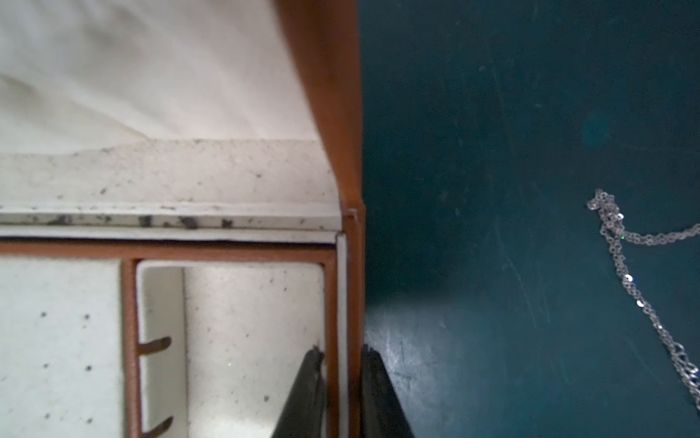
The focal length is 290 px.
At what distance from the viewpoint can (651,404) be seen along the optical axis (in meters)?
0.138

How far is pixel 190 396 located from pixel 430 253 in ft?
0.357

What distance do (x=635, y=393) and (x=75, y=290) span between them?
221mm

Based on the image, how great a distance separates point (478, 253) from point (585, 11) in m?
0.109

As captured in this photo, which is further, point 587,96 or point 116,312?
point 587,96

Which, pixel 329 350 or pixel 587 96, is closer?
pixel 329 350

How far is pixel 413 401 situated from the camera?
14.3 cm

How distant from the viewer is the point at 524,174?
5.21 inches

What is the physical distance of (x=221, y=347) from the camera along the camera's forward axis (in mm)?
100

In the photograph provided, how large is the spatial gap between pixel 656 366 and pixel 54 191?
0.797ft

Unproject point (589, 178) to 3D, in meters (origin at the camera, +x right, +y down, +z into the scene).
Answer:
(0.106, -0.017, 0.131)

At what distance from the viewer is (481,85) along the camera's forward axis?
0.427ft

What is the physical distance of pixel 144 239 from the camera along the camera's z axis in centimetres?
8.0

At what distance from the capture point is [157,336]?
3.40 inches

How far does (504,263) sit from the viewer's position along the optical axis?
136mm

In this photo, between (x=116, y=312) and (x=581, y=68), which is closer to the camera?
(x=116, y=312)

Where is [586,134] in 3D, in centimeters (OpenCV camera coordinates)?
(10.4, -3.5, 13.0)

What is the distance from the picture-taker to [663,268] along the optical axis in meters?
0.133

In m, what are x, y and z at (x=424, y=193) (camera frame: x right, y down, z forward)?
(0.034, -0.012, 0.135)

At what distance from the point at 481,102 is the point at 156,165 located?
5.18 inches

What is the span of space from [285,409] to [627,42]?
0.609 feet
